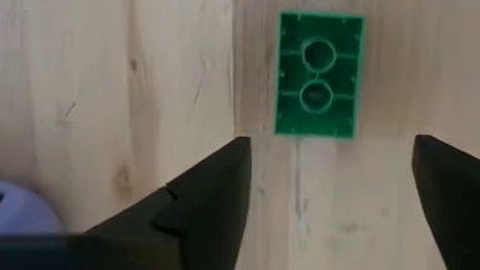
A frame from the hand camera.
### What is the length of the green brick at its widest or tallest, whichever is longer?
47 millimetres

### how far away is the green brick from the camera in this shot
145 millimetres

### Estimate the green brick's real width, not how big it looks in the image.
31 millimetres

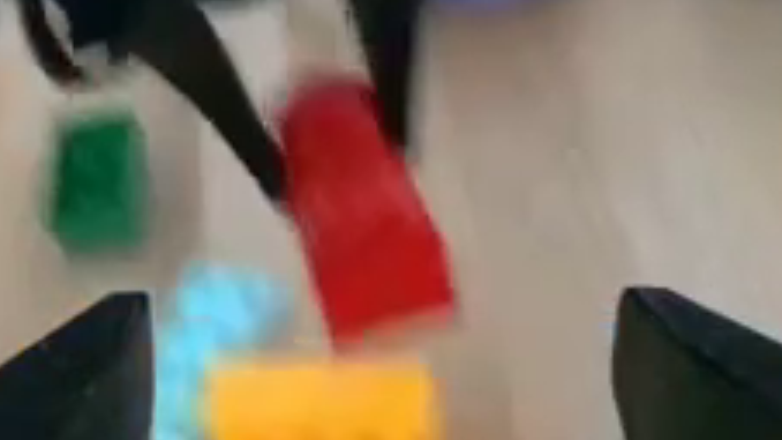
### how far away is the green brick from the camera in this shot
404 millimetres

